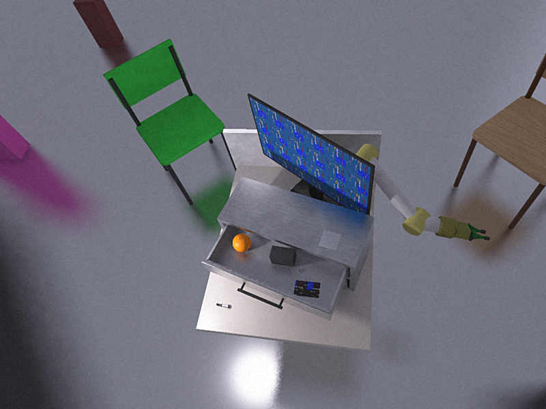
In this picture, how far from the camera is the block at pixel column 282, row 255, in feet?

Roughly 4.4 feet.

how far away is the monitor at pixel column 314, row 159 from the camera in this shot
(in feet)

4.5 feet, roughly.

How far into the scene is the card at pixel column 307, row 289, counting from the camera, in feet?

It's 4.3 feet away.

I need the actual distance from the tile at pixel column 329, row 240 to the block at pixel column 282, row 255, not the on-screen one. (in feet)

That's roughly 0.6 feet.

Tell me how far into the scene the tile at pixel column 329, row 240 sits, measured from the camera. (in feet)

4.2 feet.

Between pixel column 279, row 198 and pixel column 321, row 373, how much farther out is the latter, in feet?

Depth difference is 1.7 feet.

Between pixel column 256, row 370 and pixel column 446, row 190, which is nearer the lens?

Pixel column 256, row 370 is nearer the lens.

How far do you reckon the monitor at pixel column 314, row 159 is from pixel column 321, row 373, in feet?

Estimated: 3.7 feet.

